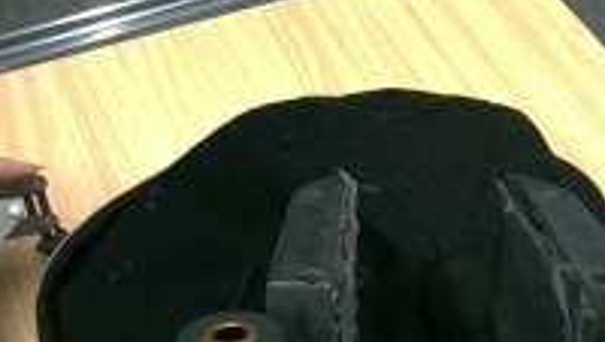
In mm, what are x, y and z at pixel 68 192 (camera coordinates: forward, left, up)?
(441, 149, -14)

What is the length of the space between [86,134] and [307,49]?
0.175 meters

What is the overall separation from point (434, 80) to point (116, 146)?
0.240 metres

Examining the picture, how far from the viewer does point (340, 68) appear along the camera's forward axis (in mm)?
512

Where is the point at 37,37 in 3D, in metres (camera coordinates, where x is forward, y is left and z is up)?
(1.330, 0.503, 0.255)

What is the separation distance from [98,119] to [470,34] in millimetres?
299

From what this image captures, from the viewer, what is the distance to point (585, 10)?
1.485 metres

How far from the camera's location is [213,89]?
1.623 feet

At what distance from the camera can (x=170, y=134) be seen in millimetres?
471

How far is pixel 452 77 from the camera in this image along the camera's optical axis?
1.680 feet

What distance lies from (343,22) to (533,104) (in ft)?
0.548

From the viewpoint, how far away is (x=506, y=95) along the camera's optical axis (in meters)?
0.503

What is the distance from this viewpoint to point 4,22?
1.368m

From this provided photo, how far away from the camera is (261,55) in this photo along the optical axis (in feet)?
1.689

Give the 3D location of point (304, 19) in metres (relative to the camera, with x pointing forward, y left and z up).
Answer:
(0.539, -0.003, 0.122)

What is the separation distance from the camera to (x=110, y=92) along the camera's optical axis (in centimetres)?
48.9
